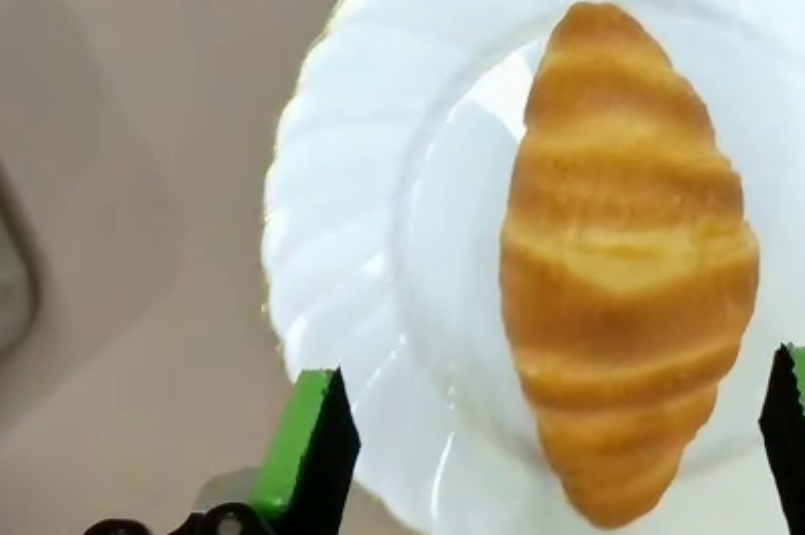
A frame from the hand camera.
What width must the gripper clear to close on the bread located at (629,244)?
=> 6.6 cm.
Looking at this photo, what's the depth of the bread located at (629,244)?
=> 17.2 cm.
